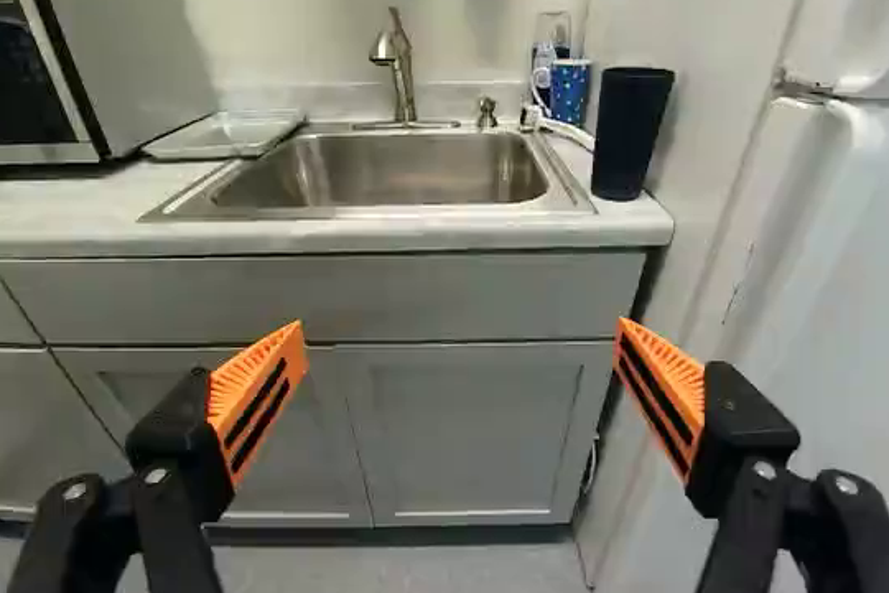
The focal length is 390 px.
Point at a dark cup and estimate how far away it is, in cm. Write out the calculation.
Pixel: (633, 98)
Edge pixels: (624, 199), (639, 68)
Size in the image = sqrt((639 - 624)**2 + (199 - 68)**2) = 132 px
Real size ~ 17.0 cm
Depth = focal length * real size / size in the image = 390 * 17.0 / 132 = 50.2 cm
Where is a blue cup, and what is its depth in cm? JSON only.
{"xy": [570, 76], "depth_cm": 80.3}
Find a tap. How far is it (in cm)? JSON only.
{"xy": [392, 51], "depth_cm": 67.5}
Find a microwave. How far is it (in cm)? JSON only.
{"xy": [69, 61], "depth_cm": 58.3}
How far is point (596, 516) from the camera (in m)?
0.759
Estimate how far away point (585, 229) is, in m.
0.506
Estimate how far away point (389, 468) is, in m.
0.754
